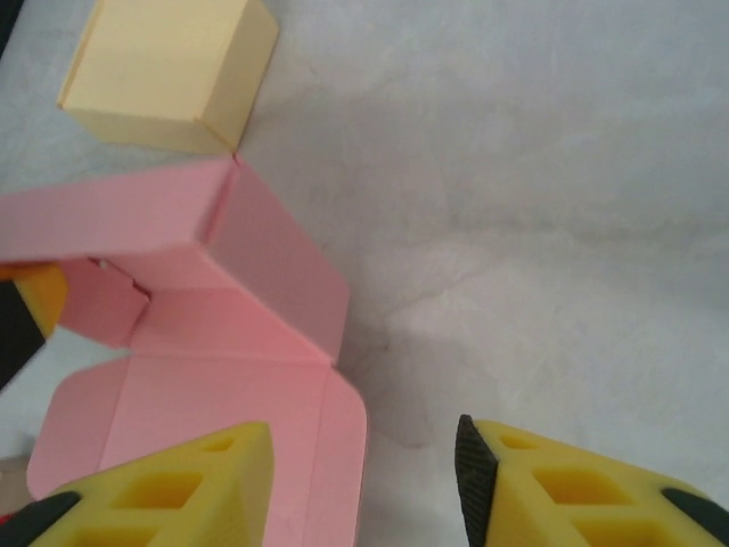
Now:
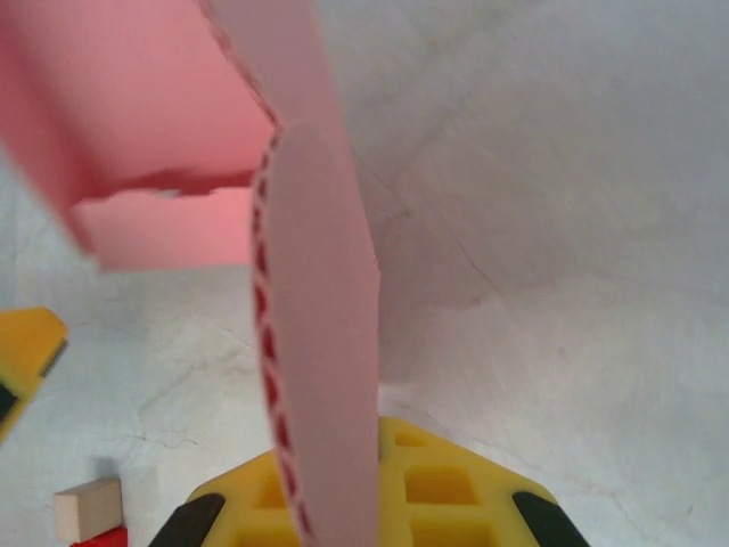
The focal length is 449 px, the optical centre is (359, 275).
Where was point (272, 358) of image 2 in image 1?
moved
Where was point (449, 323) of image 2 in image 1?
[389, 454]
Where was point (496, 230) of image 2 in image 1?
[451, 397]
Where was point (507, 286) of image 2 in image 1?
[444, 445]
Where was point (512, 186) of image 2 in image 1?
[475, 367]
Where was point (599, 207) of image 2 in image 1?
[533, 416]
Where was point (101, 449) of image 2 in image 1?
[35, 429]
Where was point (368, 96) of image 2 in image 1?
[389, 234]
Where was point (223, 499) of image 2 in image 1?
on the gripper
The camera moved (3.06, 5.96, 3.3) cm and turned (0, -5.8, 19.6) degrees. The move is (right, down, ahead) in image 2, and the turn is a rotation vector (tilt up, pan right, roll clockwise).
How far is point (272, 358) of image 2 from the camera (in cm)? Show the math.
In image 1: it moved, so can't triangulate
Depth ≈ 4.7 cm
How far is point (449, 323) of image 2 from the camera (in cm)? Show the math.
In image 1: (389, 454)
Lens distortion: small
Corrected for the turn = (389, 454) rotated by (0, 5.8, -19.6) degrees = (494, 429)
Parallax in y = 429 − 323 = 106 px
Pixels from centre = 429 − 275 = 154 px
Depth = (focal length × move down − pixels from centre × move ahead) / parallax = (449 × 5.96 − 154 × 3.3) / 106 = (2676.04 − 508.2) / 106 = 2167.84 / 106 = 20.5 cm
